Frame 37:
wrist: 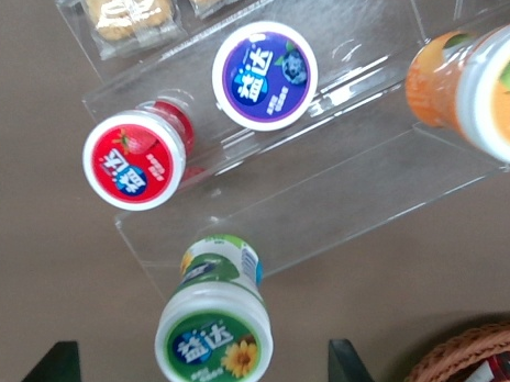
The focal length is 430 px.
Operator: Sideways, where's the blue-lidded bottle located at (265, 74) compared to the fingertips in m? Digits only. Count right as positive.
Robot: 0.025
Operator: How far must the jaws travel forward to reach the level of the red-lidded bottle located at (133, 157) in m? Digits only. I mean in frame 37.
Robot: 0.085
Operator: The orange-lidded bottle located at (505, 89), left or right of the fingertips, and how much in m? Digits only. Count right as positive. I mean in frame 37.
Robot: 0.111
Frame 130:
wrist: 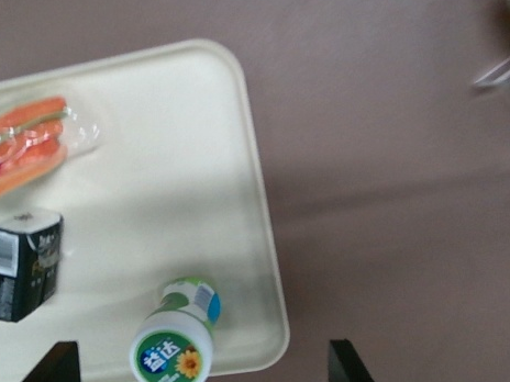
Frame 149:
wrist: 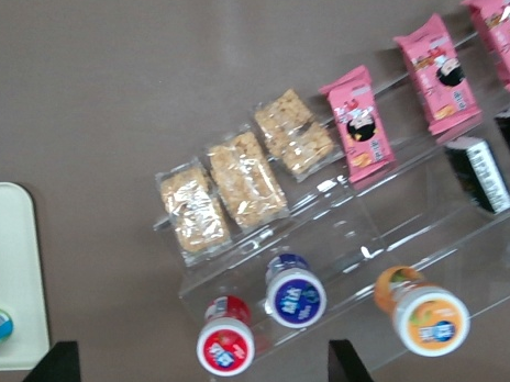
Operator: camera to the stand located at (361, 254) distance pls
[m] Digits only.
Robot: 0.556
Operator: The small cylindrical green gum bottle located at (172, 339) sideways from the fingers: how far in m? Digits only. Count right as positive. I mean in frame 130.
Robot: -0.031
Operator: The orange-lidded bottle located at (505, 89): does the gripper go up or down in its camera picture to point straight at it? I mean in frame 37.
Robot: up
